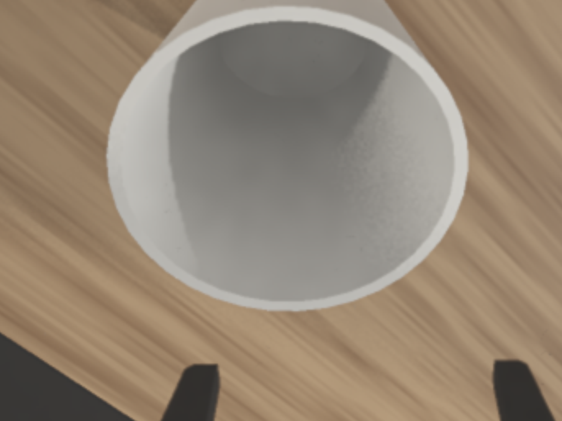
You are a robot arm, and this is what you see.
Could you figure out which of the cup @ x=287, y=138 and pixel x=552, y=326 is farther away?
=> Pixel x=552, y=326 is farther.
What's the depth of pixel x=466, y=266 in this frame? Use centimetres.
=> About 31.1 centimetres from the camera.
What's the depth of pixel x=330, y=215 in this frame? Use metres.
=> Somewhere near 0.222 metres.
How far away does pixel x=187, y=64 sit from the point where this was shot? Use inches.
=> That's 8.9 inches.
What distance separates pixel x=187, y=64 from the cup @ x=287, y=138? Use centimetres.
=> Close to 4.1 centimetres.
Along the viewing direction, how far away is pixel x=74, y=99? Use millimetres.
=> Close to 272 millimetres.
